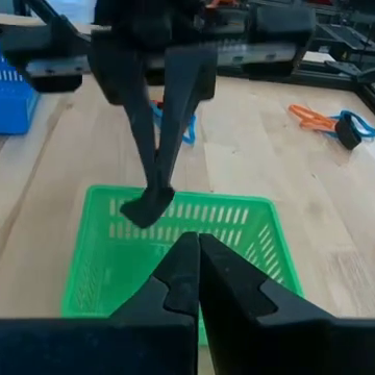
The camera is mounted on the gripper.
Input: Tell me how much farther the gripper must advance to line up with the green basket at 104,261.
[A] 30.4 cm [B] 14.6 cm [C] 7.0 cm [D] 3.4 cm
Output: [B]
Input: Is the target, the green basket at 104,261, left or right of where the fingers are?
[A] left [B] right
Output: [A]
